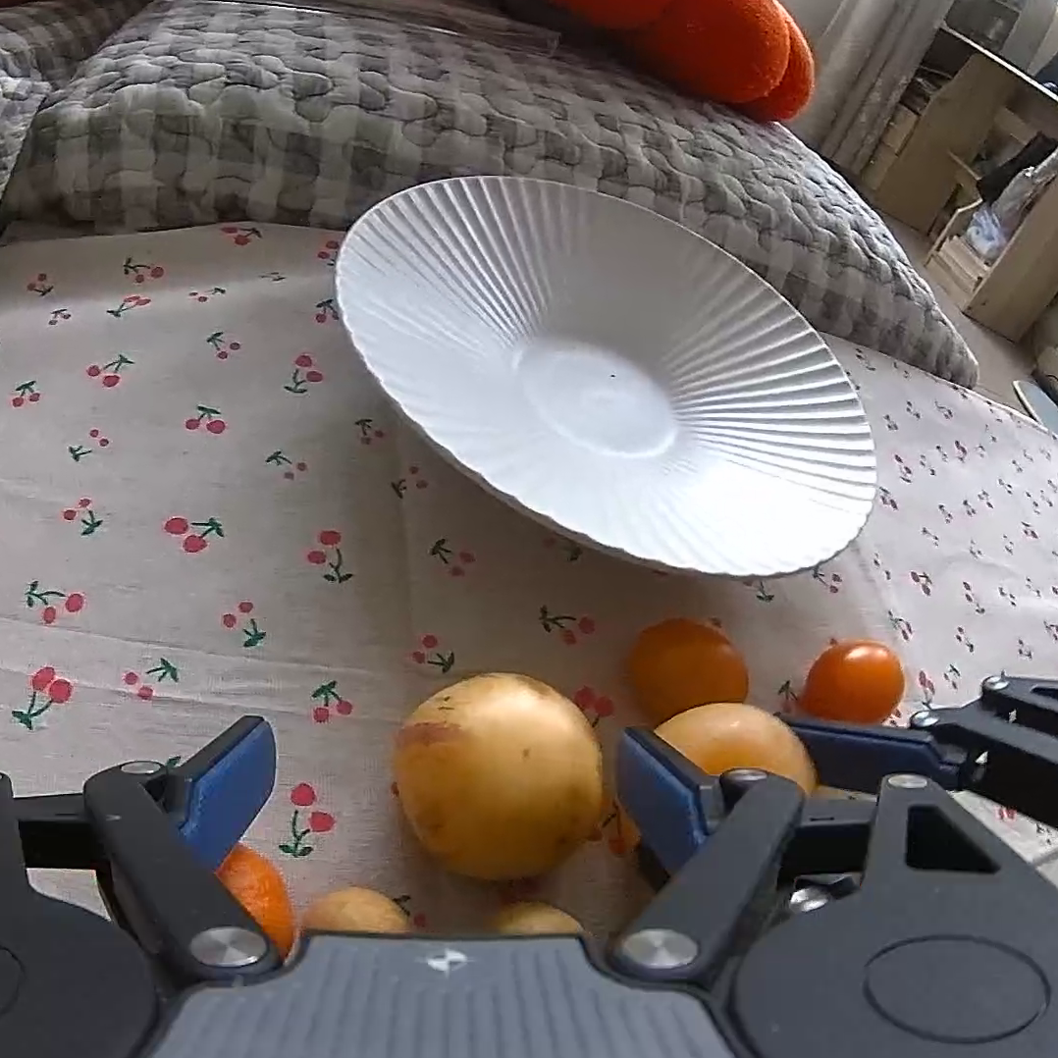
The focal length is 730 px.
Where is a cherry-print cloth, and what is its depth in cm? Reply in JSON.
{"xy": [136, 508], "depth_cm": 20.7}
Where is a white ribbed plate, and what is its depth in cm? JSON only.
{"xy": [584, 353], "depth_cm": 28.8}
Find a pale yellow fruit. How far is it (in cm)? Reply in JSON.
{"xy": [497, 765], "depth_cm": 15.3}
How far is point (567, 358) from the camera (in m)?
0.283
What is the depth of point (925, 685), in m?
0.242
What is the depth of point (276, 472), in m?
0.226
